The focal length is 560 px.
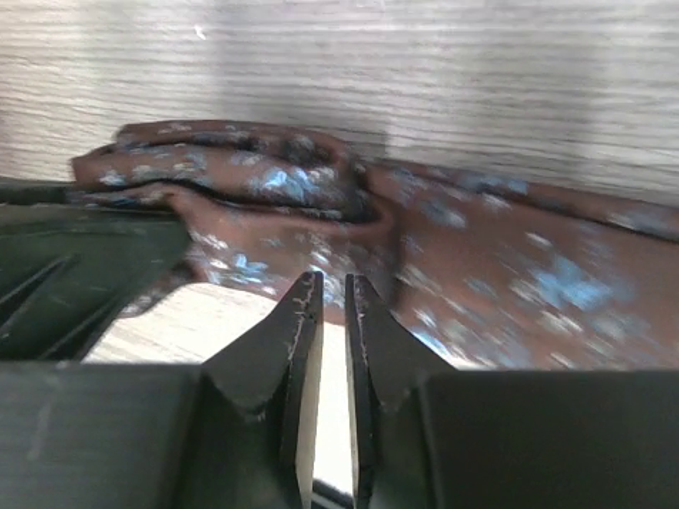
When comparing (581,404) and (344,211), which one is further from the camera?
(344,211)

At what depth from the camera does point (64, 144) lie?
0.784 feet

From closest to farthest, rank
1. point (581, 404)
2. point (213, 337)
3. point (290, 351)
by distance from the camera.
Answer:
point (581, 404) → point (290, 351) → point (213, 337)

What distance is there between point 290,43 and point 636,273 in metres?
0.112

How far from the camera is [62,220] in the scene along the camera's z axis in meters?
0.135

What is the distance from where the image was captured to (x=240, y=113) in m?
0.182

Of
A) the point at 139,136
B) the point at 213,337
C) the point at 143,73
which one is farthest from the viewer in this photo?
the point at 213,337

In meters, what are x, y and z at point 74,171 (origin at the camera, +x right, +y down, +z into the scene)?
(-0.074, -0.023, 0.155)

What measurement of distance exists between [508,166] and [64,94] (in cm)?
18.3

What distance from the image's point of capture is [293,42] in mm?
162

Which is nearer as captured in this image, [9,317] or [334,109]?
[9,317]

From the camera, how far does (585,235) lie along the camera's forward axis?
0.420ft

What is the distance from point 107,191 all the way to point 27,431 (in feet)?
0.437

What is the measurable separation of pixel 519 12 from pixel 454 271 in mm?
66

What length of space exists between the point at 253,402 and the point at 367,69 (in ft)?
0.368

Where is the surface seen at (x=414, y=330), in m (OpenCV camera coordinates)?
(0.022, 0.022, 0.163)

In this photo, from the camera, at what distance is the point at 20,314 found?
0.135 meters

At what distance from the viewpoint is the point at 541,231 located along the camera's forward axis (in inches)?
5.25

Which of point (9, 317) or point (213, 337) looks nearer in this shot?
point (9, 317)

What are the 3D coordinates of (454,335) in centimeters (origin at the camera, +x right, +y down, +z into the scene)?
(3.2, 2.2, 15.6)

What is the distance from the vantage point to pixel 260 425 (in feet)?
0.187

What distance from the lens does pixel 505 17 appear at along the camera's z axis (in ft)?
0.424

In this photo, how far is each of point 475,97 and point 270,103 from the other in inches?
2.62
